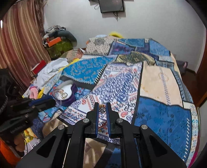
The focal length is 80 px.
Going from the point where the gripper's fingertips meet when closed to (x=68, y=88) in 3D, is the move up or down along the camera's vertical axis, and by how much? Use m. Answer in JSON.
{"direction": "up", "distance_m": 0.025}

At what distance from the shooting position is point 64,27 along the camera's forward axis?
1352 mm

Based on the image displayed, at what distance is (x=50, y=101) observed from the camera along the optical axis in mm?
130

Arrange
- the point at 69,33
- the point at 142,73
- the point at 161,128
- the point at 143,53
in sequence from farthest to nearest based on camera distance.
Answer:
the point at 69,33 > the point at 143,53 > the point at 142,73 > the point at 161,128

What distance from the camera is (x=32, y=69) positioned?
914 millimetres

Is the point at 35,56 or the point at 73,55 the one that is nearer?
the point at 73,55

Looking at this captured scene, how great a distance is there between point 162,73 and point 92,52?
53.7 centimetres

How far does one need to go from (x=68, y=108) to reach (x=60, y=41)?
1621 mm

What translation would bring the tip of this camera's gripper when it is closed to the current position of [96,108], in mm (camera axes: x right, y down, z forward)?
(-7, -7, -28)

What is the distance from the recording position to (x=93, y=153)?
99 mm

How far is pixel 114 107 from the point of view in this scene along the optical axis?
18.2 cm

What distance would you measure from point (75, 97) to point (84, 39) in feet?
5.397

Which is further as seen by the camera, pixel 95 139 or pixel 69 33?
pixel 69 33

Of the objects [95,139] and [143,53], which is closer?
[95,139]

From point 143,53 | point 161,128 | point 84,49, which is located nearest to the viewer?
point 161,128

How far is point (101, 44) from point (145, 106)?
60.1 centimetres

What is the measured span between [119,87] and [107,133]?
12.8 centimetres

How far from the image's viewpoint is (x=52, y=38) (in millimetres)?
1185

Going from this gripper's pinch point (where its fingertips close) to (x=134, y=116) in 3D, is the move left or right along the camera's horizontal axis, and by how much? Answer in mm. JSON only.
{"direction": "right", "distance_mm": 71}

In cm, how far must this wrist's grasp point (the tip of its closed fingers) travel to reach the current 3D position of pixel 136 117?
8.1

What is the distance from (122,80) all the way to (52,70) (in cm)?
77.6

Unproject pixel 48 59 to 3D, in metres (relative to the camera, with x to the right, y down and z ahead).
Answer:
(-1.244, -0.611, 1.517)

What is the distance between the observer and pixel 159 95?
0.192 metres

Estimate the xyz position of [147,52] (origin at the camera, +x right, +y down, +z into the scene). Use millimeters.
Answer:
(367, -256, 511)

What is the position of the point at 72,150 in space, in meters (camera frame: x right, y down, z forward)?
(-0.020, 0.046, 0.040)

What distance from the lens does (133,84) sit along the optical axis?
8.97 inches

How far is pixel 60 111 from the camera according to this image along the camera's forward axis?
232 mm
